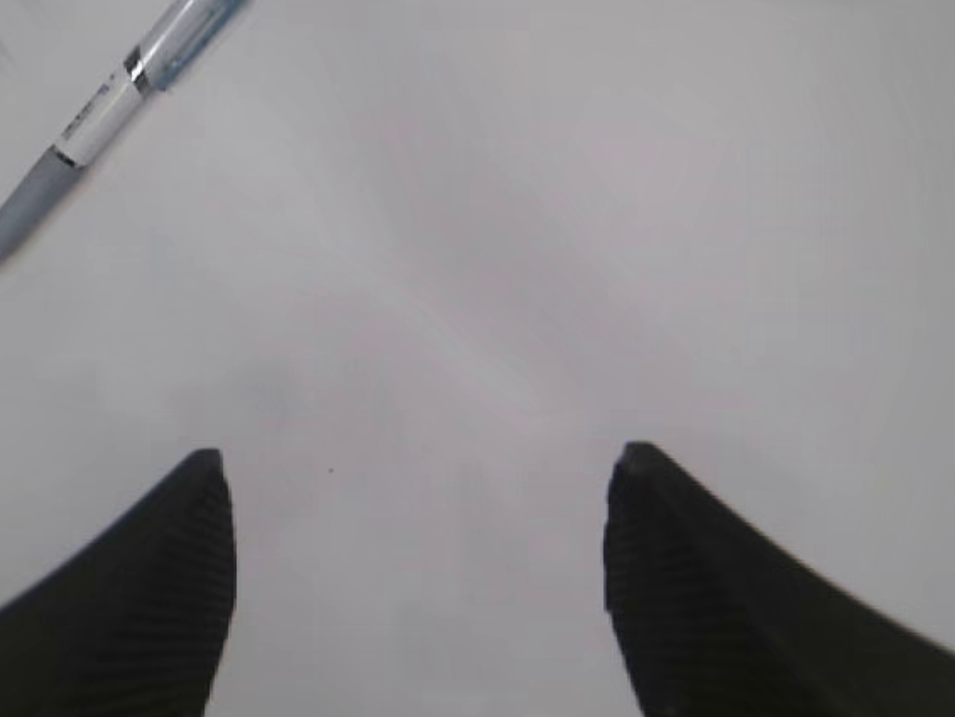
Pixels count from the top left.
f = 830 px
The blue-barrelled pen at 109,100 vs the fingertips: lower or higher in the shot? higher
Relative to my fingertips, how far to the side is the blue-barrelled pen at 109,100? left: 3.7 in
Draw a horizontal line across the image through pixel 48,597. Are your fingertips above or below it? above
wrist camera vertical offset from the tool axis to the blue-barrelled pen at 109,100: up: 0.8 in
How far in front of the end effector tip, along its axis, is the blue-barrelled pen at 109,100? ~6.5 in
